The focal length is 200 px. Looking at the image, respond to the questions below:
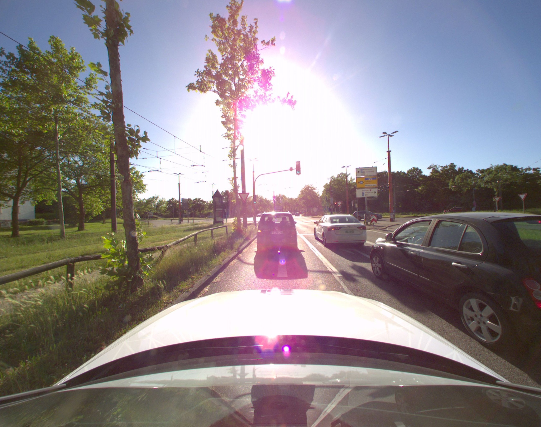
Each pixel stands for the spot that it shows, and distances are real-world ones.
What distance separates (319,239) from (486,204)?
6886 centimetres

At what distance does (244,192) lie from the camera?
48.3 feet

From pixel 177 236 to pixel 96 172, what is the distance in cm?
2123

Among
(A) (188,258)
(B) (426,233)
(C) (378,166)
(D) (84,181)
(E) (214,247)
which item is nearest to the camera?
(B) (426,233)

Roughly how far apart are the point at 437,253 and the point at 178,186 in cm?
5562

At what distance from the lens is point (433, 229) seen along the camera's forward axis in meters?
3.28

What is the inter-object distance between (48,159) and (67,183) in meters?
8.20

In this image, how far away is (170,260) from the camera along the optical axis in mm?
4903

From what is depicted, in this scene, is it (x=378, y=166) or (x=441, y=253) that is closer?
(x=441, y=253)

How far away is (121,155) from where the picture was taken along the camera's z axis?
361 cm

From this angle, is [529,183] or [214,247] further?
[529,183]

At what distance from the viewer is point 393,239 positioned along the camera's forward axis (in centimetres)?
426

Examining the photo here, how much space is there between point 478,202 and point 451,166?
12.6 meters

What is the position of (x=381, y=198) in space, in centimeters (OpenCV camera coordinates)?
(3396, -432, 6407)

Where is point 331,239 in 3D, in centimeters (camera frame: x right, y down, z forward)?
(243, 114, 862)

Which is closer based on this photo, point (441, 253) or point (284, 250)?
point (441, 253)

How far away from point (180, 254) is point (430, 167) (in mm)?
78697

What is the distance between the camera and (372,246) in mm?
4956

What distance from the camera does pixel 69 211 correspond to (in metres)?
36.3

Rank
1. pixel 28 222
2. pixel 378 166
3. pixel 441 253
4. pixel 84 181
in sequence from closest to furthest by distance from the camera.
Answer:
pixel 441 253, pixel 378 166, pixel 84 181, pixel 28 222

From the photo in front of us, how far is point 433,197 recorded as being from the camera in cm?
6209

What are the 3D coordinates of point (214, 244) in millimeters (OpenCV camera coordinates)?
(-2264, 1213, 7685)

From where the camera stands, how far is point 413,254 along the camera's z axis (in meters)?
3.51
